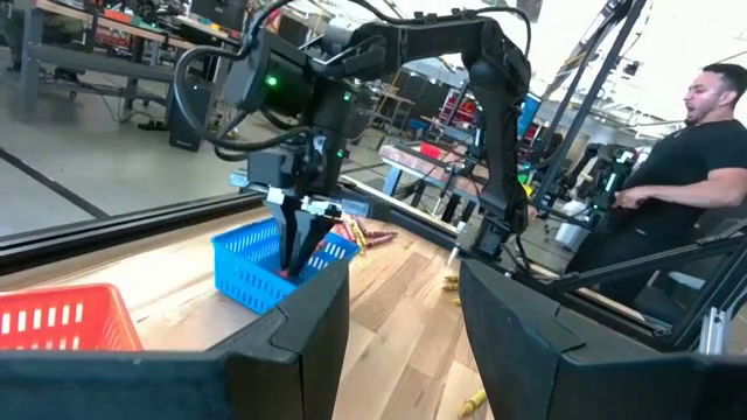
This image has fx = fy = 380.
The planar move that aligns the end effector with the blue basket at (250, 281) is 13.0 cm left and 12.8 cm down.
The distance from the camera to the orange basket at (58, 319) comes out to 24.4 cm.
Measured sideways from the fingers, the position of the orange basket at (58, 319) is 21.7 cm left.
In image space, the end effector points at the orange basket at (58, 319) after moving down.
Only counting the approach direction, the blue basket at (250, 281) is forward of the fingertip plane by 21.8 cm.
